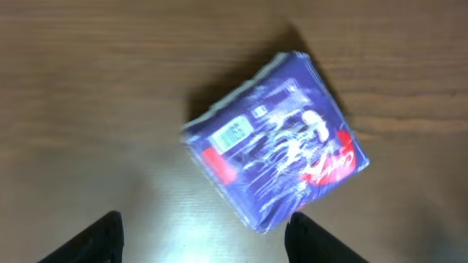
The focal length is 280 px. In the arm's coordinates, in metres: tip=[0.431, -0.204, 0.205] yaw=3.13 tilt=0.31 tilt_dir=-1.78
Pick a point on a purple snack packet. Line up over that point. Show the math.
Purple snack packet: pixel (273, 146)
Going straight down, the gripper lands at: (190, 138)
Gap right in the image ≈ 0.074 m
Gap up in the image ≈ -0.004 m
Image right, in the arm's axes = (cos(yaw), sin(yaw)) = (cos(3.13), sin(3.13)) = (-1.000, 0.012)
Image up, in the arm's axes = (-sin(yaw), cos(yaw)) = (-0.012, -1.000)
Move = gap right * image right + gap up * image up = 0.074 * (-1.000, 0.012) + (-0.004) * (-0.012, -1.000) = (-0.074, 0.005) m
Target = tip + move = (0.431, -0.204) + (-0.074, 0.005) = (0.357, -0.199) m
Length of the move = sqrt((-0.074)^2 + 0.005^2) = 0.074 m
Lined up already (within 0.02 m)? 0.074 >= 0.02, so no
